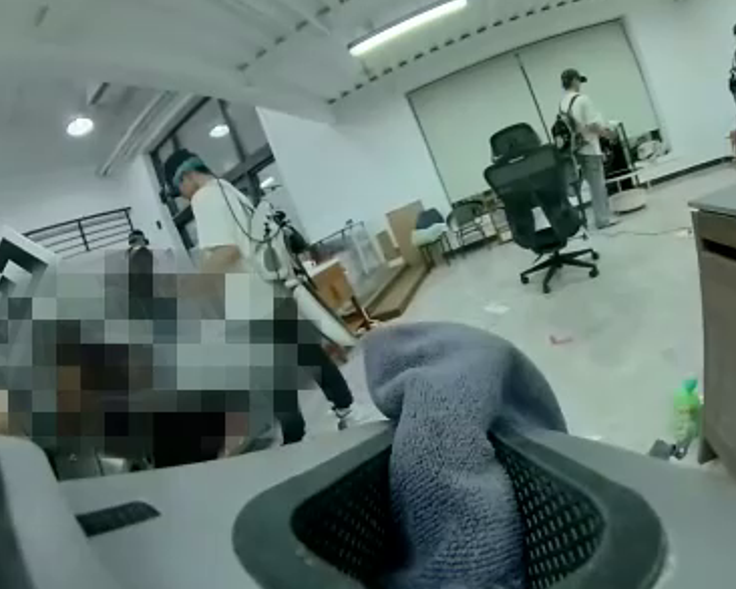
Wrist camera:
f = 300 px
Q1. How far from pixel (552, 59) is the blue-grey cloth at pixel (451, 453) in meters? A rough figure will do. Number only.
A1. 5.1

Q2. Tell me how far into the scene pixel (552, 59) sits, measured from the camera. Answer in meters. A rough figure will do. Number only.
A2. 3.0

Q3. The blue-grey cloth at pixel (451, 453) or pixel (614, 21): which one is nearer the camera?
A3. blue-grey cloth at pixel (451, 453)

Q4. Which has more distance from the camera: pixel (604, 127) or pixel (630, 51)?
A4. pixel (630, 51)

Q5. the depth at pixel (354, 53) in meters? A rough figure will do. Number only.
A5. 2.5

